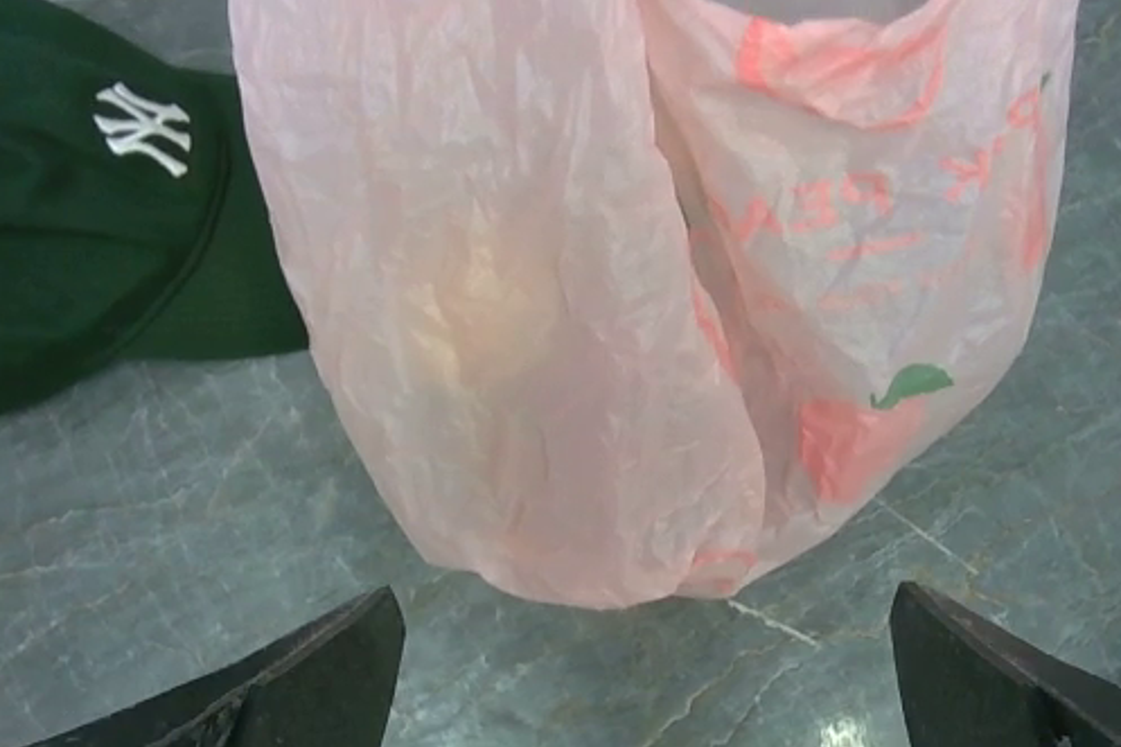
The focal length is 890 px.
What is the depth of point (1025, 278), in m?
0.346
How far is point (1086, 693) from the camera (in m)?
0.102
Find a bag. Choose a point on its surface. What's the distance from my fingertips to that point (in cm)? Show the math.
Where the fingertips would meet: at (643, 608), depth ≈ 14.9 cm
Bag: at (652, 262), depth ≈ 28.1 cm
Forward = object depth − fingertip depth = 28.1 − 14.9 = 13.2 cm
Right of the fingertips ≈ 0.1 cm
Down from the fingertips ≈ -9.3 cm
Distance = √(forward² + right² + down²) = √(13.2² + 0.1² + (-9.3)²) = 16.1 cm
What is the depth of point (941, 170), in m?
0.291
